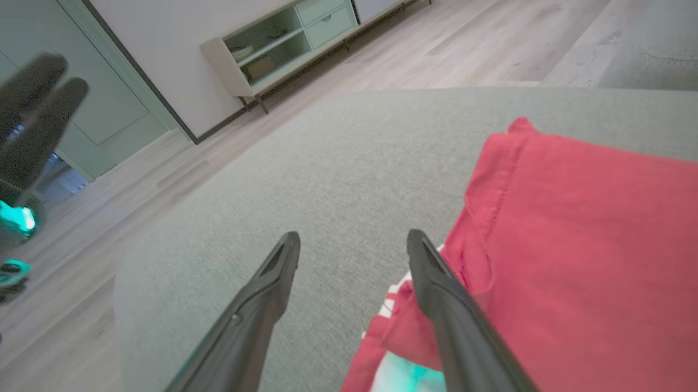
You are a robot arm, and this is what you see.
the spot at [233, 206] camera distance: 33.9 cm
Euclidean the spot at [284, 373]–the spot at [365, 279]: 7.3 cm
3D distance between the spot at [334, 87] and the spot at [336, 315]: 191.6 cm
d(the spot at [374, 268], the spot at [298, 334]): 6.4 cm
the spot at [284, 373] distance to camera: 15.6 cm
